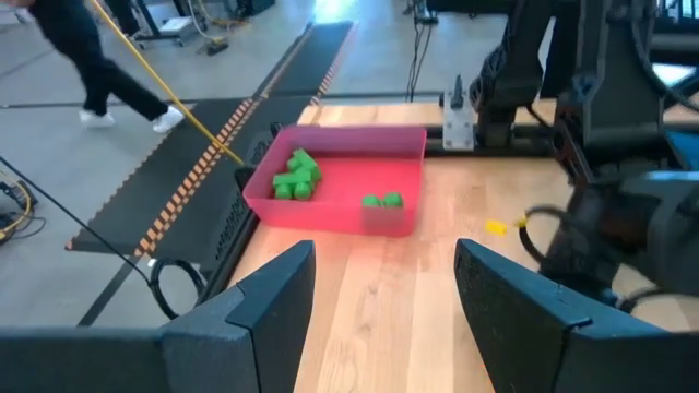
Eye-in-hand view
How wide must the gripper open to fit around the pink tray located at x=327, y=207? 26.1 cm
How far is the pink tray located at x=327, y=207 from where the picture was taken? 48.3 cm
